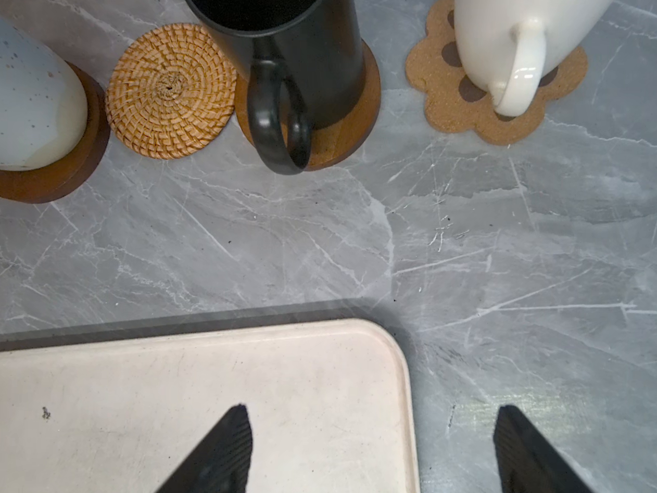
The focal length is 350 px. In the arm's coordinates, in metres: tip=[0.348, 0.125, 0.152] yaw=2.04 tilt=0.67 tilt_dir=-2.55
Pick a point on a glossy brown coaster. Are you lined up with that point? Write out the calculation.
Glossy brown coaster: pixel (48, 181)
Going straight down, the gripper lands at: (401, 357)
Offset right in the picture ≈ -0.265 m
Offset up in the picture ≈ 0.111 m
Picture right, in the arm's axes = (cos(yaw), sin(yaw)) = (cos(2.04), sin(2.04)) = (-0.452, 0.892)
Picture up, in the arm's axes = (-sin(yaw), cos(yaw)) = (-0.892, -0.452)
Move = offset right × picture right + offset up × picture up = -0.265 × (-0.452, 0.892) + 0.111 × (-0.892, -0.452) = (0.021, -0.287) m
Goal = tip + move = (0.348, 0.125) + (0.021, -0.287) = (0.369, -0.162) m
Length of the move = √(0.021² + (-0.287)²) = 0.288 m
Lined up (within 0.02 m)? 0.288 ≥ 0.02, so no
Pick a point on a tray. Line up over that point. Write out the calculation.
Tray: pixel (393, 354)
Going straight down, the gripper lands at: (401, 357)
Offset right in the picture ≈ -0.005 m
Offset up in the picture ≈ 0.000 m
Picture right, in the arm's axes = (cos(yaw), sin(yaw)) = (cos(2.04), sin(2.04)) = (-0.452, 0.892)
Picture up, in the arm's axes = (-sin(yaw), cos(yaw)) = (-0.892, -0.452)
Move = offset right × picture right + offset up × picture up = -0.005 × (-0.452, 0.892) + 0.000 × (-0.892, -0.452) = (0.002, -0.004) m
Goal = tip + move = (0.348, 0.125) + (0.002, -0.004) = (0.350, 0.121) m
Length of the move = √(0.002² + (-0.004)²) = 0.004 m
Already lined up (within 0.02 m)? 0.004 < 0.02, so yes
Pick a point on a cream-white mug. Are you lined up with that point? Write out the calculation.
Cream-white mug: pixel (540, 1)
Going straight down, the gripper lands at: (401, 357)
Offset right in the picture ≈ 0.065 m
Offset up in the picture ≈ 0.152 m
Picture right, in the arm's axes = (cos(yaw), sin(yaw)) = (cos(2.04), sin(2.04)) = (-0.452, 0.892)
Picture up, in the arm's axes = (-sin(yaw), cos(yaw)) = (-0.892, -0.452)
Move = offset right × picture right + offset up × picture up = 0.065 × (-0.452, 0.892) + 0.152 × (-0.892, -0.452) = (-0.165, -0.011) m
Goal = tip + move = (0.348, 0.125) + (-0.165, -0.011) = (0.183, 0.114) m
Length of the move = √((-0.165)² + (-0.011)²) = 0.165 m
Lined up (within 0.02 m)? 0.165 ≥ 0.02, so no
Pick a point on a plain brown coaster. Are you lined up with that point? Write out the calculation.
Plain brown coaster: pixel (356, 122)
Going straight down, the gripper lands at: (401, 357)
Offset right in the picture ≈ -0.032 m
Offset up in the picture ≈ 0.150 m
Picture right, in the arm's axes = (cos(yaw), sin(yaw)) = (cos(2.04), sin(2.04)) = (-0.452, 0.892)
Picture up, in the arm's axes = (-sin(yaw), cos(yaw)) = (-0.892, -0.452)
Move = offset right × picture right + offset up × picture up = -0.032 × (-0.452, 0.892) + 0.150 × (-0.892, -0.452) = (-0.119, -0.096) m
Goal = tip + move = (0.348, 0.125) + (-0.119, -0.096) = (0.229, 0.029) m
Length of the move = √((-0.119)² + (-0.096)²) = 0.153 m
Lined up (within 0.02 m)? 0.153 ≥ 0.02, so no
